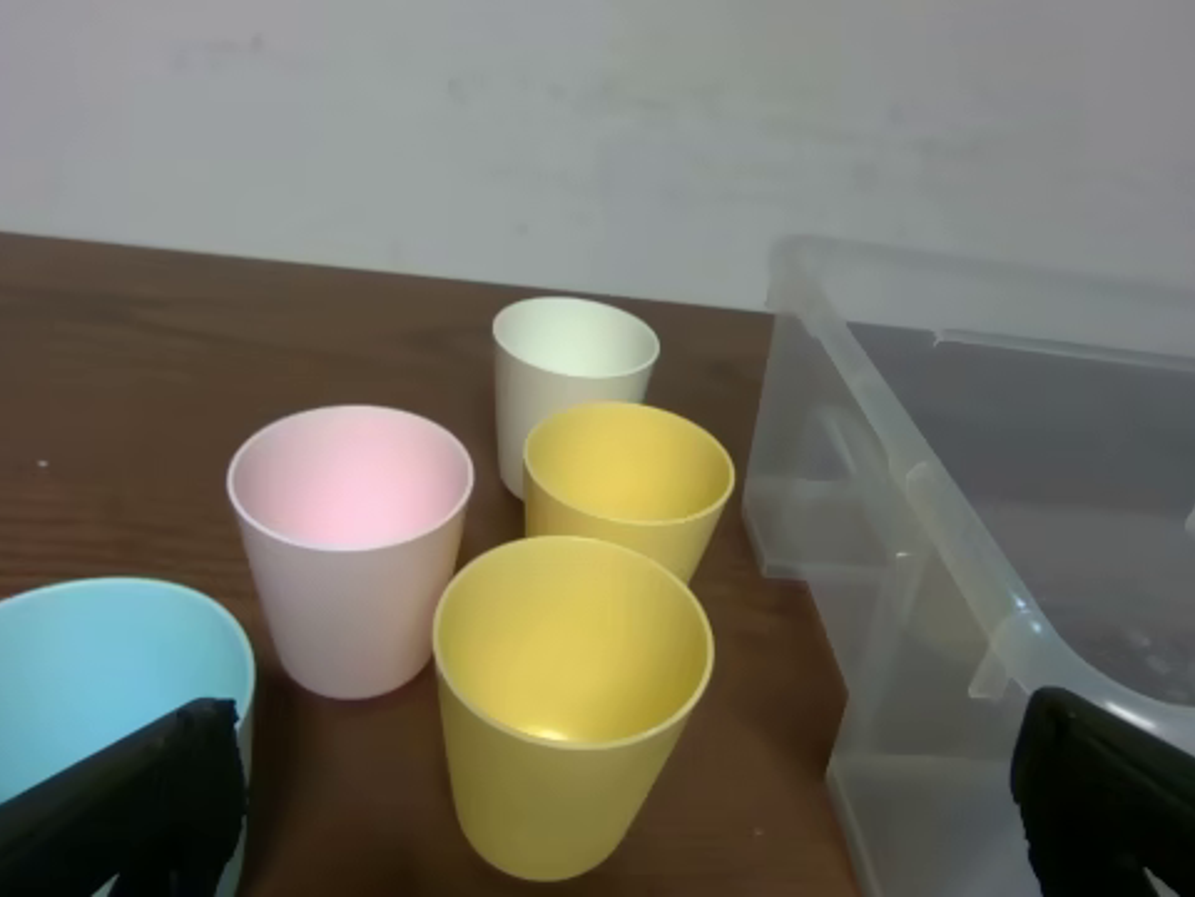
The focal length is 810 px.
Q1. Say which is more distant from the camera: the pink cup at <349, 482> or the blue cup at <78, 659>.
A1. The pink cup.

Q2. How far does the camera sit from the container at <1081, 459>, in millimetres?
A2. About 442 millimetres.

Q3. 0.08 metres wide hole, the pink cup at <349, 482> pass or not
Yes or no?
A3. Yes.

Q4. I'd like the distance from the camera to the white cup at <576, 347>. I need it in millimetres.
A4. About 390 millimetres.

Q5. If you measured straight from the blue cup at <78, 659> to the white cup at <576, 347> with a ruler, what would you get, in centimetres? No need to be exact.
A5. About 24 centimetres.

